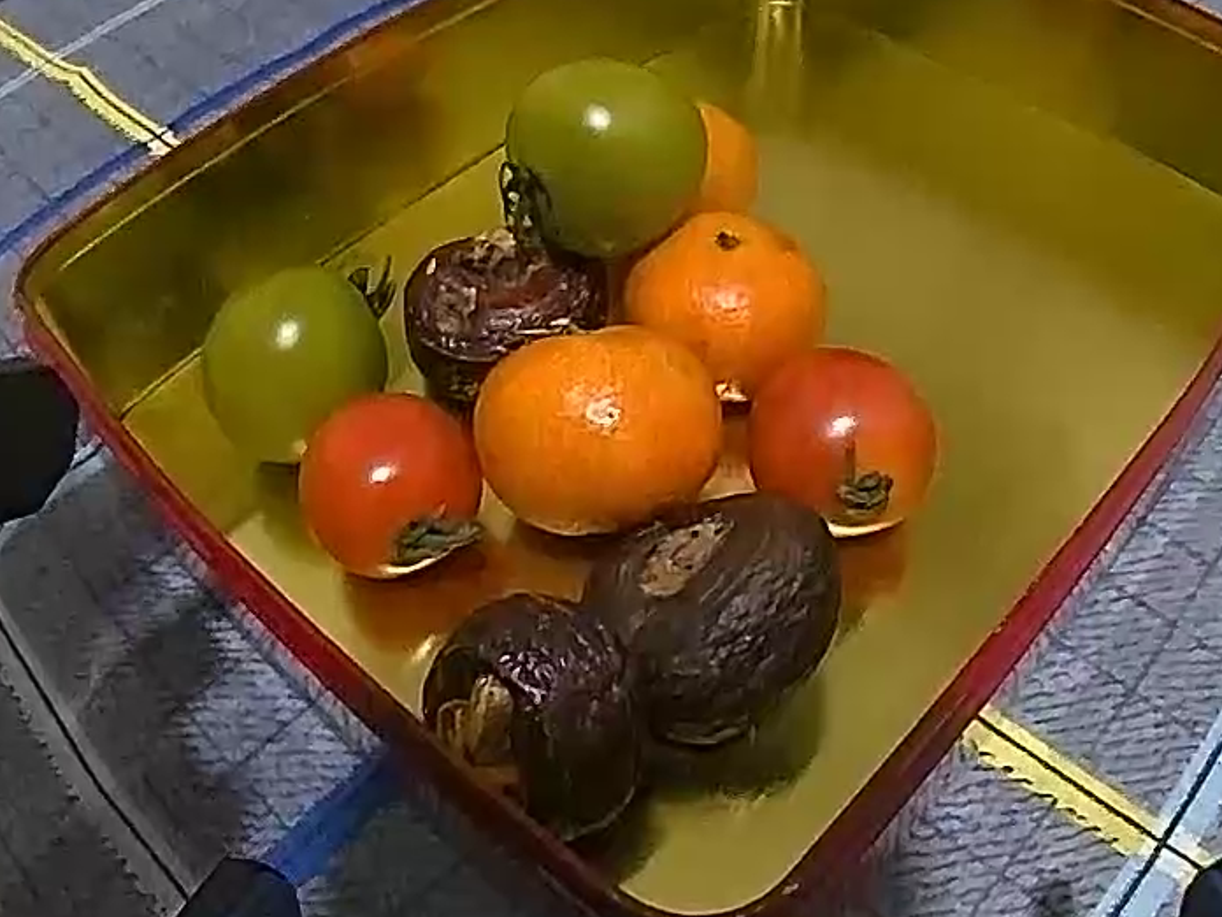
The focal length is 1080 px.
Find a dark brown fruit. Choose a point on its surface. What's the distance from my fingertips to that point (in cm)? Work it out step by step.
Where the fingertips would meet: at (746, 855), depth ≈ 12.9 cm
Dark brown fruit: at (529, 685), depth ≈ 13.7 cm
Forward = object depth - fingertip depth = 13.7 - 12.9 = 0.8 cm
Right of the fingertips ≈ -2.8 cm
Down from the fingertips ≈ -2.0 cm
Distance = sqrt(forward^2 + right^2 + down^2) = sqrt(0.8^2 + (-2.8)^2 + (-2.0)^2) = 3.5 cm
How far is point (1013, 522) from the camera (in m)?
0.192
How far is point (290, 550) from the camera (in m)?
0.185
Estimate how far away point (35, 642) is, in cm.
17.3
